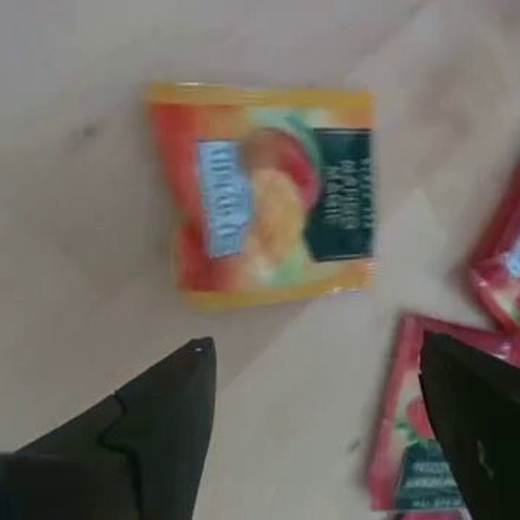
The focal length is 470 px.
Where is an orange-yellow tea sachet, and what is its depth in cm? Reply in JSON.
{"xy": [265, 149], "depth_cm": 13.3}
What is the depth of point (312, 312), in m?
0.152
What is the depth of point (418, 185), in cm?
16.4
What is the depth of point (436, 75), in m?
0.162
